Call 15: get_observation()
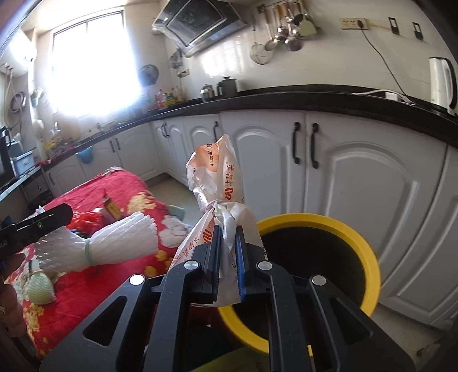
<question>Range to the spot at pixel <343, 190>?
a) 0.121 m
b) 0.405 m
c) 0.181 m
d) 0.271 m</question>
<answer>b)</answer>
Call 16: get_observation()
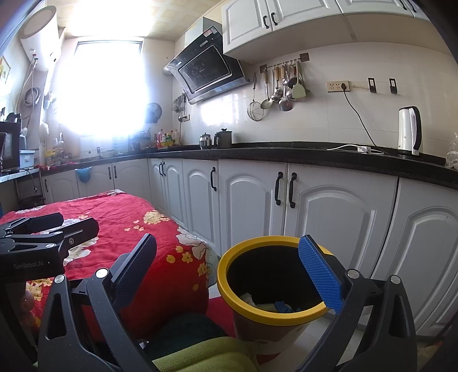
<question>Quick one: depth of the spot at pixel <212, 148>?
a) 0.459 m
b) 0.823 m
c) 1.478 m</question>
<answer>c)</answer>
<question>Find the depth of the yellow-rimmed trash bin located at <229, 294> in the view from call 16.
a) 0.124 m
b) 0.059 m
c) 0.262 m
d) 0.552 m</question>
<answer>c)</answer>
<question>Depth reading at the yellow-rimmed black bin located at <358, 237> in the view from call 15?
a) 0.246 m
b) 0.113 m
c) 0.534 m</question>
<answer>a)</answer>
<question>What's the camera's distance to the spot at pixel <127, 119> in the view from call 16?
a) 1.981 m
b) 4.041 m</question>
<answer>a)</answer>
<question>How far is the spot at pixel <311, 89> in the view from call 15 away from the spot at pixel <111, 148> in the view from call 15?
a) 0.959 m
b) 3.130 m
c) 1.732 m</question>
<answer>c)</answer>
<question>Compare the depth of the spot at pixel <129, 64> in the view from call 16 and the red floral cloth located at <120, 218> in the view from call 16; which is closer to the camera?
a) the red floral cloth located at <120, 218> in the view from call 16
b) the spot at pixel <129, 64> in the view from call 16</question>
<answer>a)</answer>
